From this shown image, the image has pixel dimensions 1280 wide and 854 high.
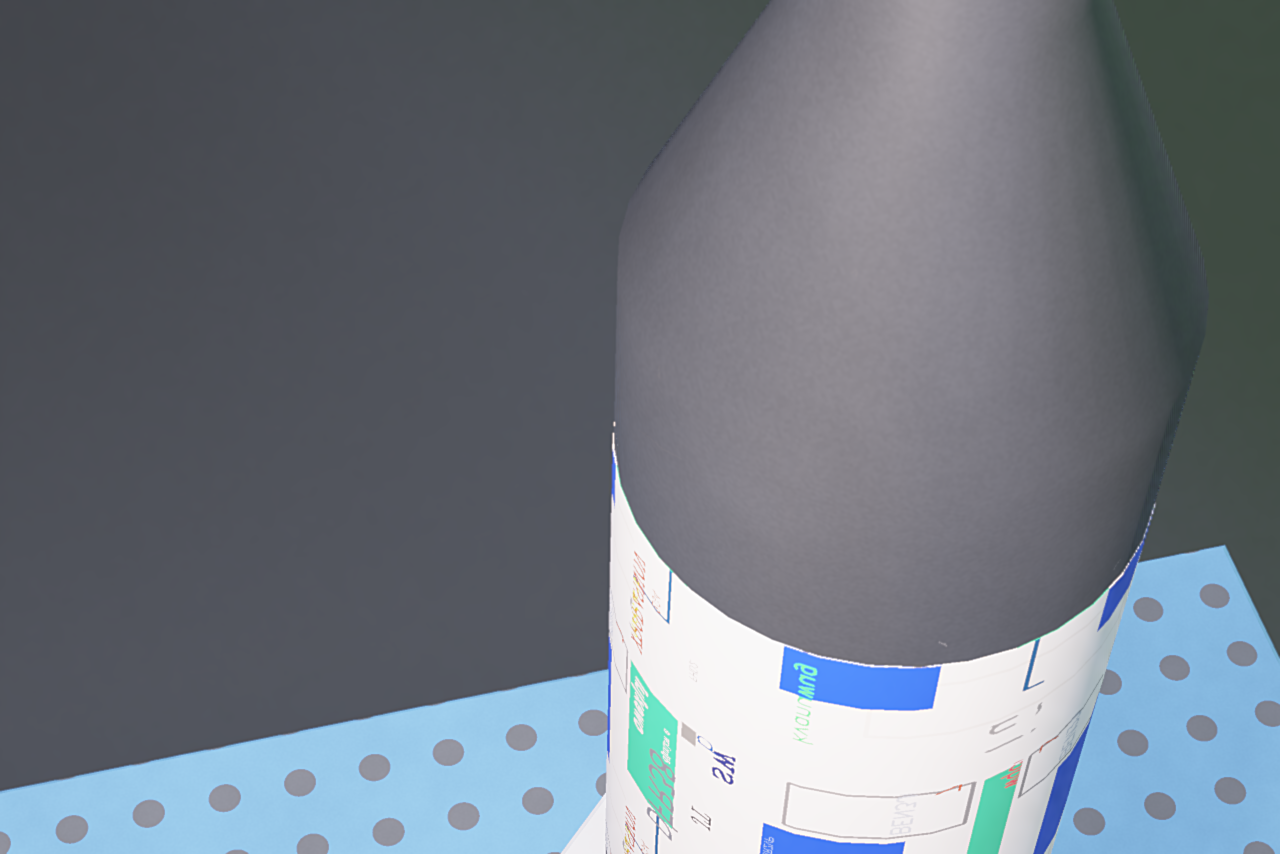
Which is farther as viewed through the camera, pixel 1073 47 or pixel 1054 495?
pixel 1054 495

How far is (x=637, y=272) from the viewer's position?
1.052ft

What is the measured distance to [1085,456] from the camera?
1.008 ft

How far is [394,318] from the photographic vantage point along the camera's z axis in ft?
5.988

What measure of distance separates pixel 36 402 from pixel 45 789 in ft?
3.466

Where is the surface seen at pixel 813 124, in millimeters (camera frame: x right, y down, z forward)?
(20, -34, 289)

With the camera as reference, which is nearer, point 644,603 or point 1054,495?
point 1054,495

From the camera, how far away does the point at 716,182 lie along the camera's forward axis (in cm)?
30.4

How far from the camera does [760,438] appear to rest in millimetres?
307

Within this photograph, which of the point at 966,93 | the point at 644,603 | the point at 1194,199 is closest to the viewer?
the point at 966,93

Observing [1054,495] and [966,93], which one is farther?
[1054,495]

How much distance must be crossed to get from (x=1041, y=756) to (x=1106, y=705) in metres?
0.419

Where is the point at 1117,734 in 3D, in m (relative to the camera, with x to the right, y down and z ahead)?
(0.144, 0.093, 0.770)

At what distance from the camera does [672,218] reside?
0.313 m

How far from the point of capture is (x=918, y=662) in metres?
0.332

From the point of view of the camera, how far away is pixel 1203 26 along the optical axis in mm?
2034

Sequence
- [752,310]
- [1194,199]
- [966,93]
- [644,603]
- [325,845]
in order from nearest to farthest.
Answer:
[966,93] < [752,310] < [644,603] < [325,845] < [1194,199]

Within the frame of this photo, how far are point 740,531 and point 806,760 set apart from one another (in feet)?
0.156

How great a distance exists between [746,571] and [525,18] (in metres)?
1.734

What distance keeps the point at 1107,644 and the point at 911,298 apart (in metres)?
0.090

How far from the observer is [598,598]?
5.505ft

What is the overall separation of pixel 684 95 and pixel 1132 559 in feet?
5.416

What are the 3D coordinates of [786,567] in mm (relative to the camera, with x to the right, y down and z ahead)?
(18, 18, 322)
